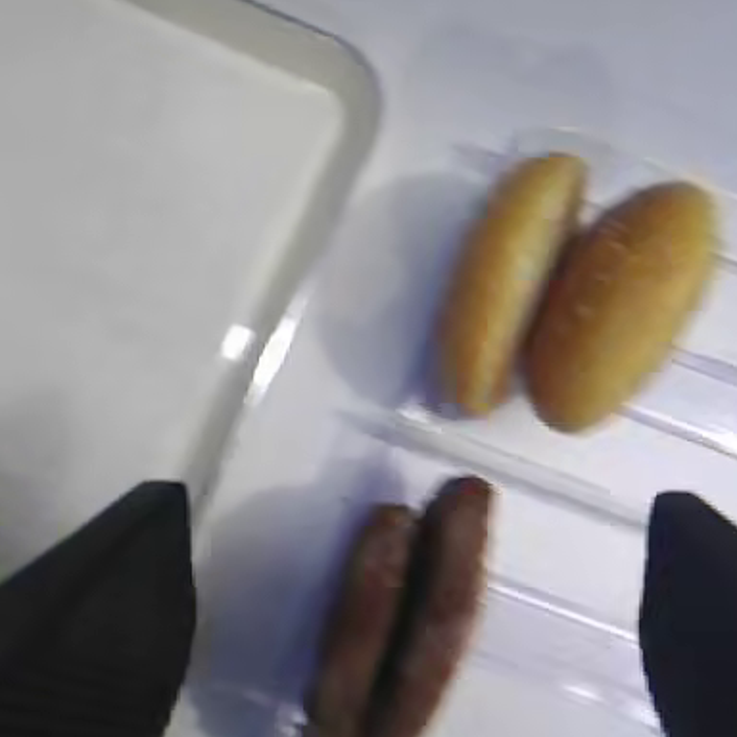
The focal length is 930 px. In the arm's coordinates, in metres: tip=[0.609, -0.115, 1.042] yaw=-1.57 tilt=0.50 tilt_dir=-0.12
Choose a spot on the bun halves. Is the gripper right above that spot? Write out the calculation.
Bun halves: pixel (578, 306)
Going straight down, the gripper lands at: (383, 483)
Offset right in the image ≈ 0.061 m
Offset up in the image ≈ 0.059 m
Image right, in the arm's axes = (cos(yaw), sin(yaw)) = (cos(-1.57), sin(-1.57)) = (0.001, -1.000)
Image up, in the arm's axes = (-sin(yaw), cos(yaw)) = (1.000, 0.001)
Move = offset right · image right + offset up · image up = 0.061 · (0.001, -1.000) + 0.059 · (1.000, 0.001) = (0.059, -0.061) m
New position = tip + move = (0.609, -0.115) + (0.059, -0.061) = (0.668, -0.176) m
Distance to move = √(0.059² + (-0.061)²) = 0.085 m
Lined up (within 0.02 m)? 0.085 ≥ 0.02, so no
